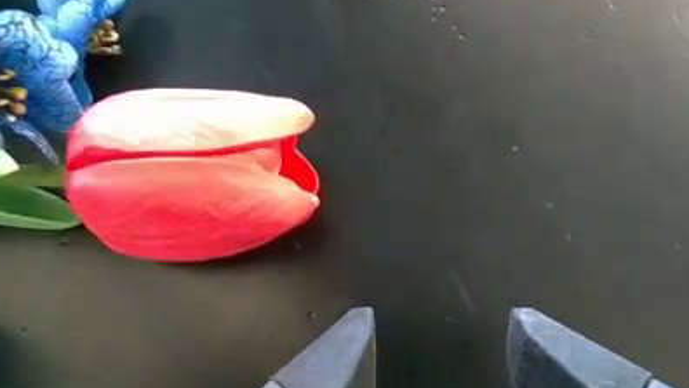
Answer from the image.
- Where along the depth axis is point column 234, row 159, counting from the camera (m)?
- Roughly 0.105 m.
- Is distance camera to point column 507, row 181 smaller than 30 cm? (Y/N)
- Y
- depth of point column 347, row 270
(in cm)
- It's roughly 12.8 cm from the lens.
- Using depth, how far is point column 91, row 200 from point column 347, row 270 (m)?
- Straight line: 0.054 m.
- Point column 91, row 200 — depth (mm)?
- 102 mm, roughly.
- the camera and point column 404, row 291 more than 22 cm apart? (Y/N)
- N
